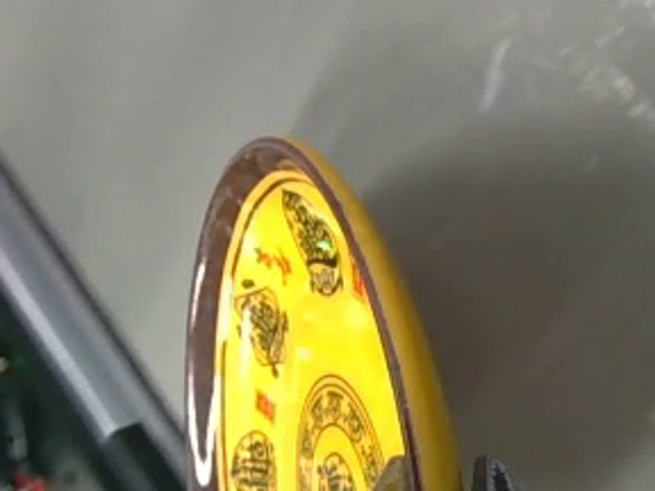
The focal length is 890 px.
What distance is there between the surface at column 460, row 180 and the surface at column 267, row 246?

4.5 cm

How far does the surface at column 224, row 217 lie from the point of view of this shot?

21.7 cm

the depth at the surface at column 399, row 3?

20.0 cm

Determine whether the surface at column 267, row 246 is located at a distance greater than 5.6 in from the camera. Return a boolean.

true

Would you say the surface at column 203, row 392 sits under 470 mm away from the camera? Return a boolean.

true

